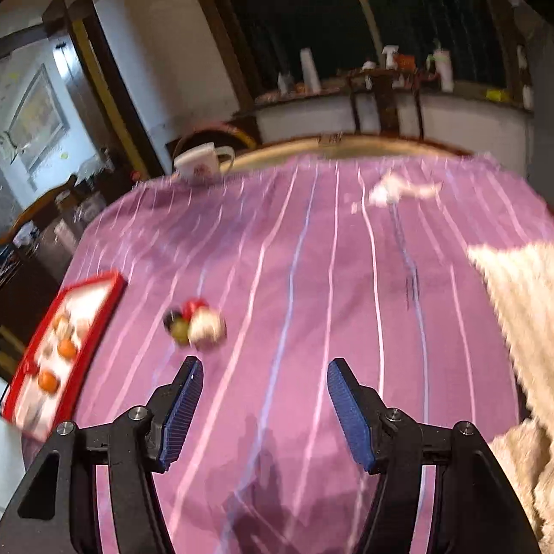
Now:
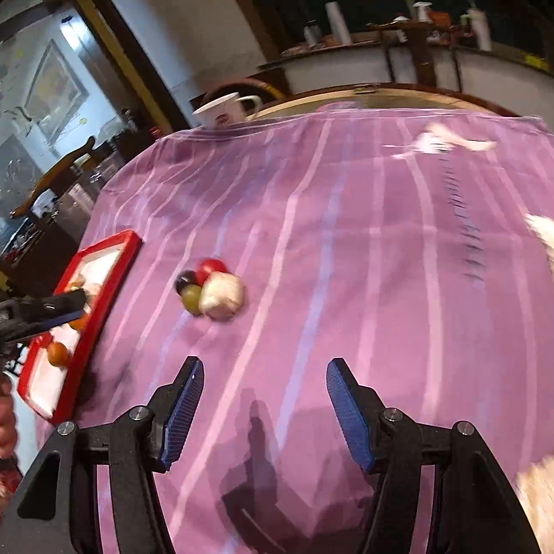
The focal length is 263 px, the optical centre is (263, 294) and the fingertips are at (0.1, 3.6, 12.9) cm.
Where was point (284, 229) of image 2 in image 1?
[256, 274]
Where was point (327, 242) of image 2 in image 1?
[293, 285]
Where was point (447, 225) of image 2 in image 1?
[394, 265]
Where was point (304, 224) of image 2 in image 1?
[273, 271]
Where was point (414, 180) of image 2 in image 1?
[367, 227]
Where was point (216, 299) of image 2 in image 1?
[202, 329]
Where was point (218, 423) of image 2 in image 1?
[206, 437]
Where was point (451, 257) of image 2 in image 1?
[396, 293]
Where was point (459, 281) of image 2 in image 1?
[403, 311]
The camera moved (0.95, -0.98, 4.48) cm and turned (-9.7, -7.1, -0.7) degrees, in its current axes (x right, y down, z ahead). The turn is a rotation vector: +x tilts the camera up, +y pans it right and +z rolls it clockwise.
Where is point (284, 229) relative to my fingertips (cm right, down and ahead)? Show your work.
Same point in image 1: (256, 274)
Lens distortion: small
With the camera's turn undone = (256, 274) rotated by (9.7, 7.1, 0.7) degrees = (290, 228)
Disparity in x = 290 - 284 = 6 px, too small to triangulate
Depth ≈ 24.9 cm
Right of the camera = (x - centre x) * depth / focal length = (284 - 263) * 24.9 / 263 = 2.0 cm
Down from the camera = (y - centre y) * depth / focal length = (229 - 294) * 24.9 / 263 = -6.2 cm
From the fingertips = (right, down, depth) - fingertips = (2.0, -6.2, 24.9) - (0.1, 3.6, 12.9) = (1.9, -9.8, 12.0) cm
Between the fingers? no
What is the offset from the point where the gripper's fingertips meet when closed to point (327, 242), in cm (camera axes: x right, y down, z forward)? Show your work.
Same point in image 1: (293, 285)
Lens distortion: small
With the camera's turn undone = (293, 285) rotated by (9.7, 7.1, 0.7) degrees = (328, 240)
Disparity in y = 240 - 242 = -2 px, too small to triangulate
Depth ≈ 21.8 cm
Right of the camera ≈ 5.5 cm
Down from the camera ≈ -4.4 cm
From the fingertips = (right, down, depth) - fingertips = (5.5, -4.4, 21.8) - (0.1, 3.6, 12.9) = (5.4, -8.0, 8.9) cm
Between the fingers? no
